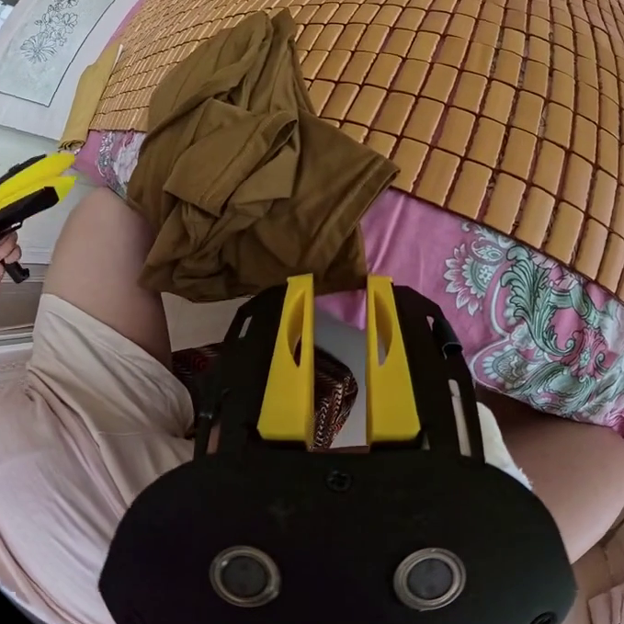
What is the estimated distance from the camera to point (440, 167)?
0.142 m

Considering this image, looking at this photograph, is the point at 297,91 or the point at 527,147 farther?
the point at 297,91

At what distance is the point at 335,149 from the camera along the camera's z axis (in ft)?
0.529

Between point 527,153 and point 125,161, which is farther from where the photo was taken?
point 125,161

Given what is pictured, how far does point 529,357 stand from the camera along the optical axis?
14.1 cm

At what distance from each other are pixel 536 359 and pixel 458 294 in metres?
0.080

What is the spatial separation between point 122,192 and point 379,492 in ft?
1.643

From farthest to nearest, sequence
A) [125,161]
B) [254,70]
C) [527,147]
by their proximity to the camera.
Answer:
[125,161] → [254,70] → [527,147]

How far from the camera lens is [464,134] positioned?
131 millimetres

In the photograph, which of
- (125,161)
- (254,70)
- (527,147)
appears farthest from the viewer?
(125,161)

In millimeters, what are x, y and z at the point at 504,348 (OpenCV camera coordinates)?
(136, 30, 150)

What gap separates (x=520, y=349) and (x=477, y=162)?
0.137 m

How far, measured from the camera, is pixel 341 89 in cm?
16.2

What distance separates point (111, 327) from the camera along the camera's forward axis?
28.1cm

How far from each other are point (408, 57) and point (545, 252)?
0.191 meters

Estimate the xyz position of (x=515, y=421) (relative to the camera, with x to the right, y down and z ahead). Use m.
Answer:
(0.194, 0.116, 0.192)

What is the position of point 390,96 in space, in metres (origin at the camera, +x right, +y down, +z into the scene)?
(0.057, -0.166, 0.147)

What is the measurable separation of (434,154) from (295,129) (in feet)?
0.350

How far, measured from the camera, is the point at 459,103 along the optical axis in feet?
0.417

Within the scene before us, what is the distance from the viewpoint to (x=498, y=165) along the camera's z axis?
126mm

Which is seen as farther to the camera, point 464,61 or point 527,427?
point 527,427

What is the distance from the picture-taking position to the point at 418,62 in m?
0.131

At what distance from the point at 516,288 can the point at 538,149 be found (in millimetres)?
103
